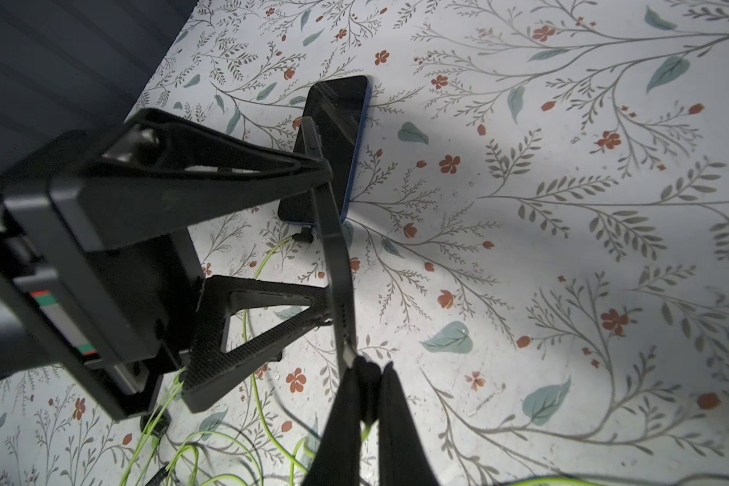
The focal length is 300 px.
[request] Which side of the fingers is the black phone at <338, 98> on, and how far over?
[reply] 3.7 cm left to line up with the black phone at <338, 98>.
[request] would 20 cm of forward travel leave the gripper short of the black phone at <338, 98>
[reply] Yes
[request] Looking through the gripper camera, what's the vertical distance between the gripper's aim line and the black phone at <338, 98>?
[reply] Jog 5.7 cm up.
